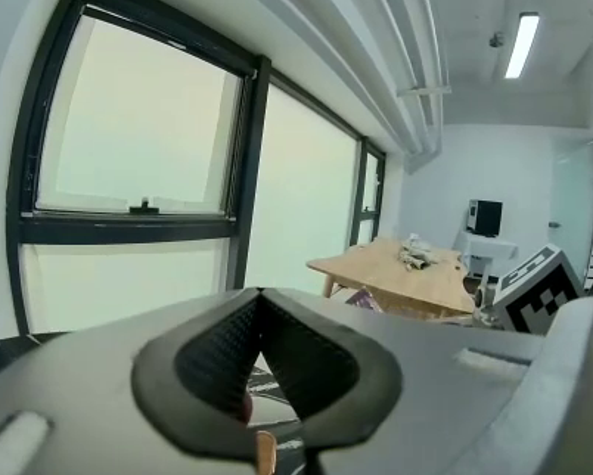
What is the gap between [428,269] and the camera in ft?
4.146

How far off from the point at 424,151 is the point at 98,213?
13.577 ft

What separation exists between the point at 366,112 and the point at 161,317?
1875mm

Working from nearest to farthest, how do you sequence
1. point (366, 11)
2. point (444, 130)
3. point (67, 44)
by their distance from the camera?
point (67, 44) → point (366, 11) → point (444, 130)

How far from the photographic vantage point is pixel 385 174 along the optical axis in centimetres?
299.5

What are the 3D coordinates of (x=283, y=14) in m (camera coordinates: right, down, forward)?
(-0.013, -0.877, 0.607)

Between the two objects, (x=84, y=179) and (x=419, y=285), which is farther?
(x=419, y=285)

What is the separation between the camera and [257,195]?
118.2cm

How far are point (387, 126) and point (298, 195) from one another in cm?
130.1

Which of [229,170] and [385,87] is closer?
[229,170]

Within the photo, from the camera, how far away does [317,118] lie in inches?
59.97

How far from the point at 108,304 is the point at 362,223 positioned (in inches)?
101.02

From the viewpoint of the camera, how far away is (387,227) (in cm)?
305.1

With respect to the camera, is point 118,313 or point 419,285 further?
point 419,285

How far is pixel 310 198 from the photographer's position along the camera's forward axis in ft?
5.422

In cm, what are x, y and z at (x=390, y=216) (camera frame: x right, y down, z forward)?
(128.7, -25.5, 302.2)

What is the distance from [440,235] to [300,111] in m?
3.172

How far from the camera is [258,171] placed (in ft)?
3.752

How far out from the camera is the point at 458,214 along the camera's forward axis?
10.576 feet

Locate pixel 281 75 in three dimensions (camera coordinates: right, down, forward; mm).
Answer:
(-62, -911, 1048)

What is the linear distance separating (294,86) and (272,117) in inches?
10.91

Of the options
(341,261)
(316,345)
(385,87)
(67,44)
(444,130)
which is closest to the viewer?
(316,345)

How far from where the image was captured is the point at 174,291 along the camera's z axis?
3.063 feet
